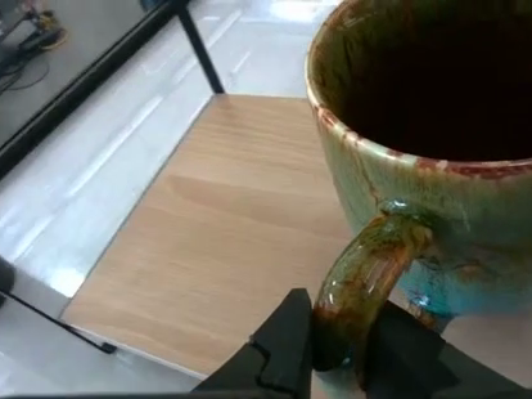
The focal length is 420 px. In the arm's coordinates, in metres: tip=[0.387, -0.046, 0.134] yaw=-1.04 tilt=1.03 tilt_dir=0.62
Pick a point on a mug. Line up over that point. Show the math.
Mug: pixel (485, 231)
Going straight down, the gripper lands at: (333, 308)
Error right in the picture ~ 0.032 m
Error up in the picture ~ 0.000 m
Picture right, in the arm's axes = (cos(yaw), sin(yaw)) = (cos(-1.04), sin(-1.04)) = (0.506, -0.862)
Picture up, in the arm's axes = (-sin(yaw), cos(yaw)) = (0.862, 0.506)
Move = error right * picture right + error up * picture up = 0.032 * (0.506, -0.862) + 0.000 * (0.862, 0.506) = (0.016, -0.028) m
Target = tip + move = (0.387, -0.046) + (0.016, -0.028) = (0.403, -0.074) m
Length of the move = sqrt(0.016**2 + (-0.028)**2) = 0.032 m
Lined up before moving (within 0.02 m)? 0.032 >= 0.02, so no
